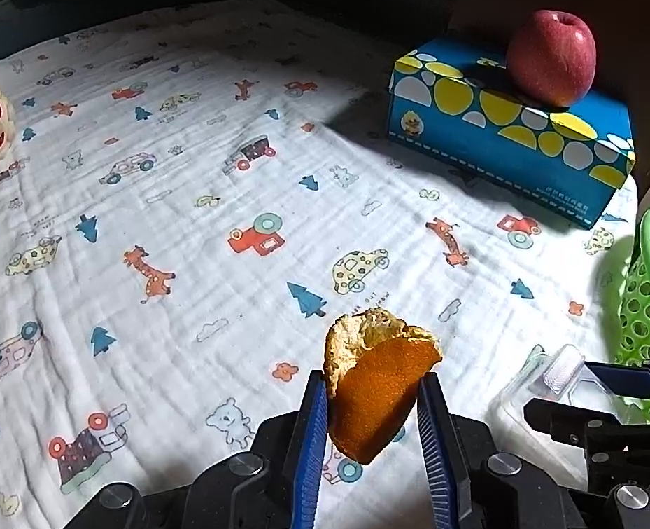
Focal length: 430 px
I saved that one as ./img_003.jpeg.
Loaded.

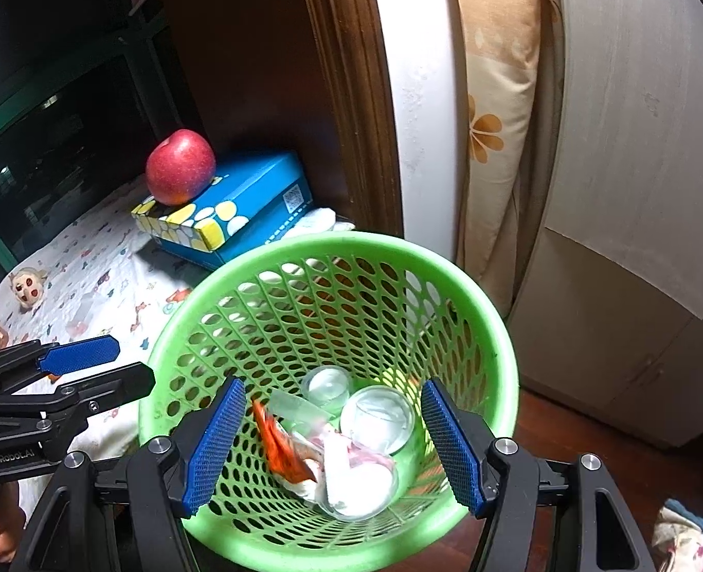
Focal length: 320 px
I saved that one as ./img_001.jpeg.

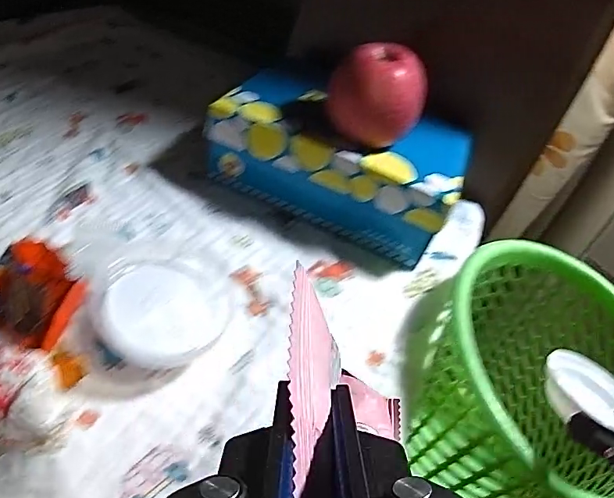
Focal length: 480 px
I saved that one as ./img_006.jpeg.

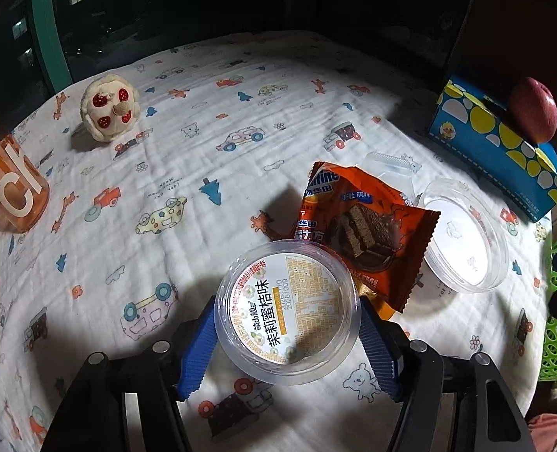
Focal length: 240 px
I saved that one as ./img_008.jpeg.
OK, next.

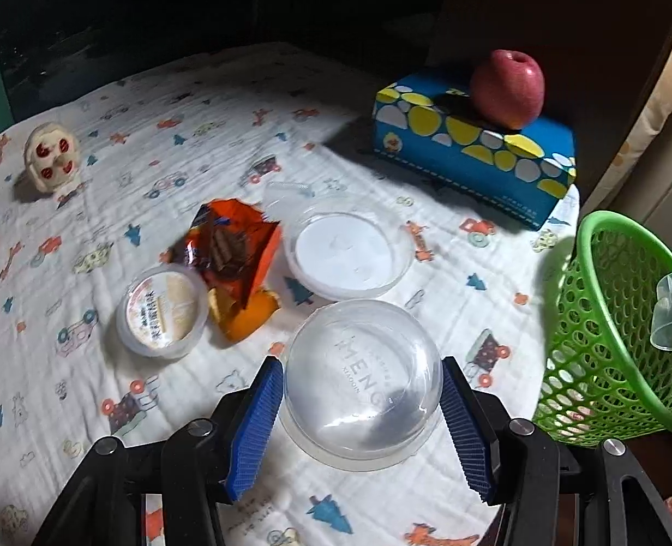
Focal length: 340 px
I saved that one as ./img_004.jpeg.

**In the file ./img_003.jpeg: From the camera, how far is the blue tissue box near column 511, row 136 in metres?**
approx. 0.323 m

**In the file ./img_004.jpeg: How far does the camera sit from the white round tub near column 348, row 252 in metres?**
approx. 0.251 m

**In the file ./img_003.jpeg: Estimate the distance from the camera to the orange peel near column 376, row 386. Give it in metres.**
approx. 0.118 m

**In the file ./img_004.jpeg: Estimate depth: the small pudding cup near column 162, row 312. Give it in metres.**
approx. 0.210 m

